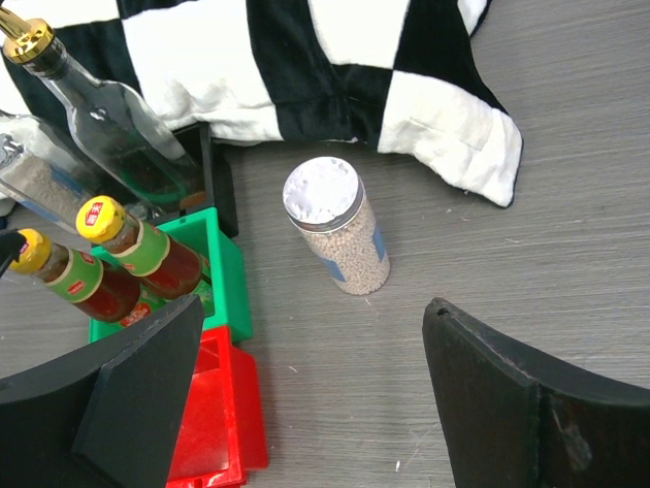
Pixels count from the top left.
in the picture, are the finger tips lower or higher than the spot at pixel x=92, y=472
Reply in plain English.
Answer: The finger tips are higher in the picture.
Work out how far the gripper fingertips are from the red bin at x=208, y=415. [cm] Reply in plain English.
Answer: Measured at the fingertips, my distance to the red bin at x=208, y=415 is 32.2 cm.
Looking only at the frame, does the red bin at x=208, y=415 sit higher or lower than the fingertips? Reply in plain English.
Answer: In the frame, the red bin at x=208, y=415 appears lower than the fingertips.
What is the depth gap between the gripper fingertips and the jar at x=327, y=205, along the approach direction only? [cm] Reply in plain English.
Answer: The approach-axis offset between the TCP and the jar at x=327, y=205 is 14.1 cm.
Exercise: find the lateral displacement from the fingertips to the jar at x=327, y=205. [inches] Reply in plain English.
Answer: The lateral offset of the jar at x=327, y=205 from the gripper fingertips is 0.4 in right.
